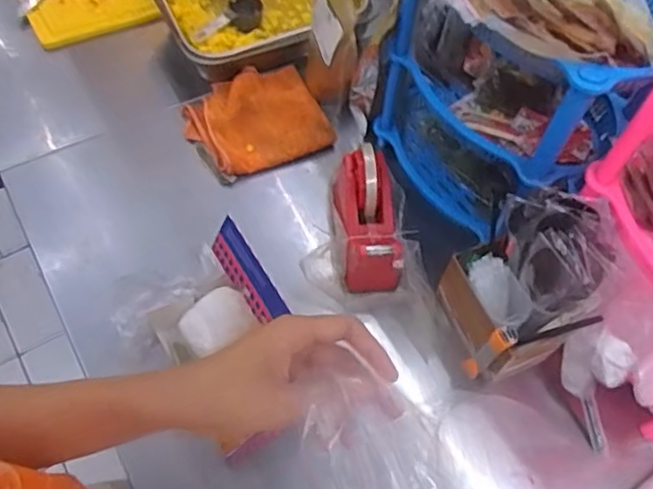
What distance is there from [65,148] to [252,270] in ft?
1.277

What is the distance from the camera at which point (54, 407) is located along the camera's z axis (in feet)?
1.256

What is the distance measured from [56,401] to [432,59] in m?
0.570

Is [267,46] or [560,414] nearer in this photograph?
[560,414]

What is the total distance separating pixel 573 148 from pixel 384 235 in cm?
23.1

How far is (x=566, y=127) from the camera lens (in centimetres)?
58.7

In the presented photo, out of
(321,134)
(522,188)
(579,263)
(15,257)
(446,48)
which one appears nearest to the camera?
(579,263)

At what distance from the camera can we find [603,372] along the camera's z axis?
634 mm

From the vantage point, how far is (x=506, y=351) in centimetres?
63.0

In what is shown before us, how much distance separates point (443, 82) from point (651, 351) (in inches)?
14.85

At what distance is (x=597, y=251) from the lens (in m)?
0.591

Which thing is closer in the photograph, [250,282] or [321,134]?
[250,282]

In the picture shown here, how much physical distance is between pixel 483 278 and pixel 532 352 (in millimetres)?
94

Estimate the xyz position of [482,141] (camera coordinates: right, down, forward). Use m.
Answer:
(0.173, -0.114, 0.681)

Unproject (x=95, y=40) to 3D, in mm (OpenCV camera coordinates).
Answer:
(-353, -312, 939)

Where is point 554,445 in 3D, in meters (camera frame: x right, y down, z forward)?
(0.265, 0.234, 0.714)

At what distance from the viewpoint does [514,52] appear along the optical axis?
1.863ft

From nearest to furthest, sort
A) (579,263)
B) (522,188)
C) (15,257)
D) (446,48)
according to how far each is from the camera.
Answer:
(579,263)
(522,188)
(446,48)
(15,257)

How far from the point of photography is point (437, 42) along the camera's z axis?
2.473 ft

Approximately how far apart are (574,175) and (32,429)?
1.870ft

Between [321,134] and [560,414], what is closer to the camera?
[560,414]

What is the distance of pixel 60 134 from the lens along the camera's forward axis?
2.746ft

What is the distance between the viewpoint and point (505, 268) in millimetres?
671
